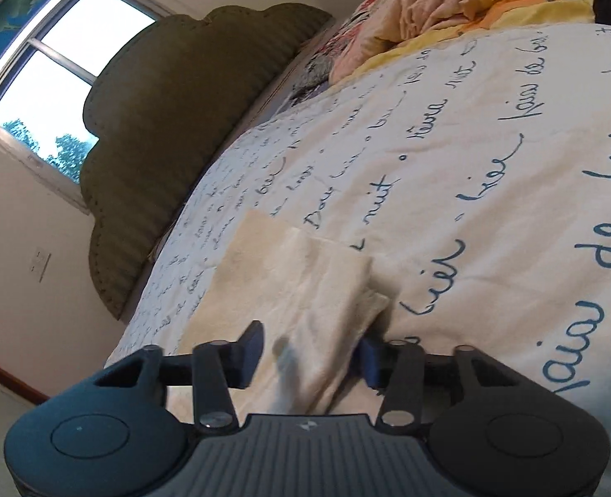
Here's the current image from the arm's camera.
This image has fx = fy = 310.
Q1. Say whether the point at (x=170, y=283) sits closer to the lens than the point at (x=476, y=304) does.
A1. No.

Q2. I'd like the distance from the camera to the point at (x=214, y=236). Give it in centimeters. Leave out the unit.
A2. 39.6

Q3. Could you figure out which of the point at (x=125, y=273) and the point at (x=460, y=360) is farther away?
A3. point at (x=125, y=273)

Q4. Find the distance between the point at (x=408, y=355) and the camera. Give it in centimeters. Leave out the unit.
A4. 8.3

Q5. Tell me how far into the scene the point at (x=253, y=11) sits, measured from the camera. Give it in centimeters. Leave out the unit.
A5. 138.9

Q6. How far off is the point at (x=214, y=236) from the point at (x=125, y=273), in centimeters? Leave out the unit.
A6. 122.7

